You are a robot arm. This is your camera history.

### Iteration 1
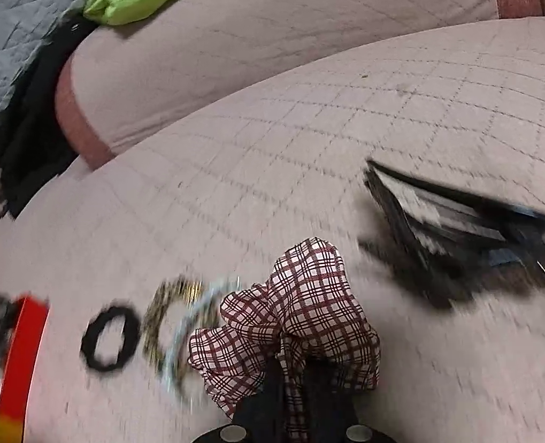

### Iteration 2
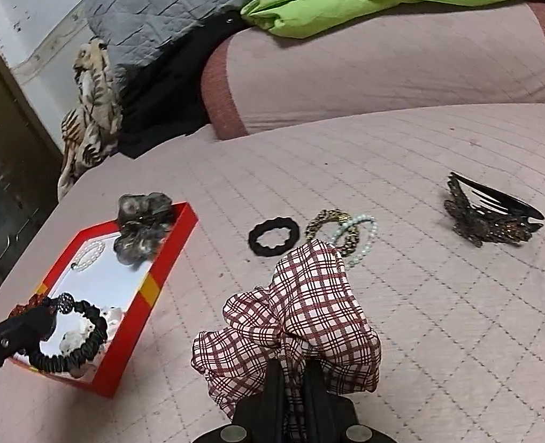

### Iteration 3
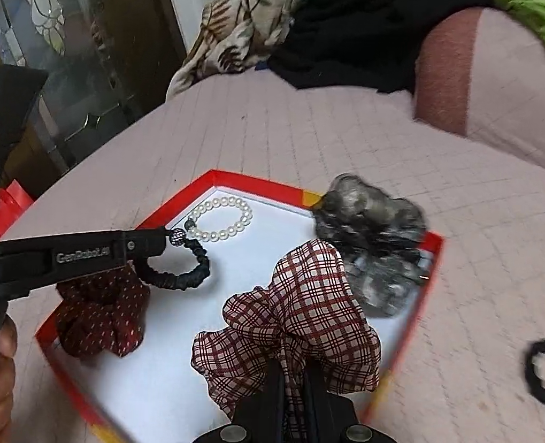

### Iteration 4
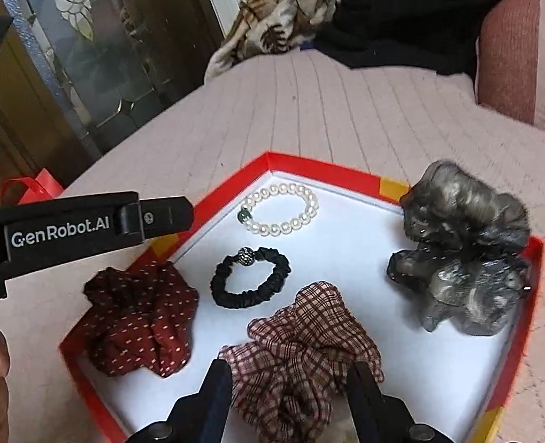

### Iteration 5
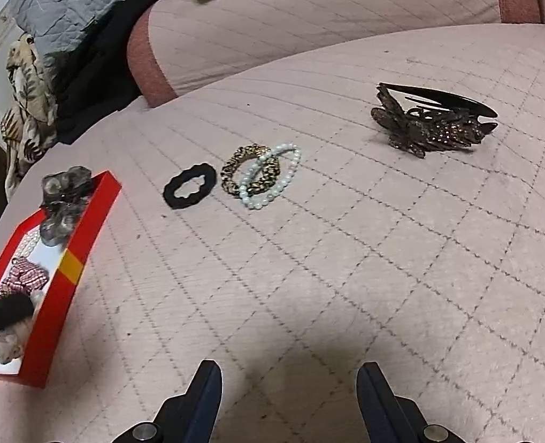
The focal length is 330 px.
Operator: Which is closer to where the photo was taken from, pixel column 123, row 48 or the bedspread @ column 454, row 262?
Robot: The bedspread @ column 454, row 262.
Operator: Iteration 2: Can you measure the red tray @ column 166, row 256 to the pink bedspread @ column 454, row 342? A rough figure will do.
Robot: 31 cm.
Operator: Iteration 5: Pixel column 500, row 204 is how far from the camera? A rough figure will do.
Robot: 17 cm.
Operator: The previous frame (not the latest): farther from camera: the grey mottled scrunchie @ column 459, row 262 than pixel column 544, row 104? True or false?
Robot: False.
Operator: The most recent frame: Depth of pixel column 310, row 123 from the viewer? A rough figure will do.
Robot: 31 cm.
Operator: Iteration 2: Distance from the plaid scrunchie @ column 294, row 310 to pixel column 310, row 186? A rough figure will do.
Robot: 30 cm.
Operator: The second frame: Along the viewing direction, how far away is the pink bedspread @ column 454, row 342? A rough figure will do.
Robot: 19 cm.
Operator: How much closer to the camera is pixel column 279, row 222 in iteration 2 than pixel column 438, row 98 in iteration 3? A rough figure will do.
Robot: 9 cm.
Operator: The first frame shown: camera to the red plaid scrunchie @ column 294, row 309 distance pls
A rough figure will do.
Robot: 11 cm.
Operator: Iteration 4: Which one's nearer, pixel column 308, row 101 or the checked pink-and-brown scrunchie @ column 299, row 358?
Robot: The checked pink-and-brown scrunchie @ column 299, row 358.
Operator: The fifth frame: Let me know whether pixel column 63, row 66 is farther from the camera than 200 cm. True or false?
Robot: False.
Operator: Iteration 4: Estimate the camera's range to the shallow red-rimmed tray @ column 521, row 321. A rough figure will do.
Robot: 15 cm.
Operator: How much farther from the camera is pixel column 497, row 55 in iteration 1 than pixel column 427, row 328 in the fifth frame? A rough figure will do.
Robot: 9 cm.
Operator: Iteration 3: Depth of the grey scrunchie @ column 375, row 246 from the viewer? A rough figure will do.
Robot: 23 cm.
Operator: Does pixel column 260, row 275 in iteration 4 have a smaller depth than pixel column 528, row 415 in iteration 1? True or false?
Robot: False.
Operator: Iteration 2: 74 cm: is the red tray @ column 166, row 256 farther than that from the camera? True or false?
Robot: False.
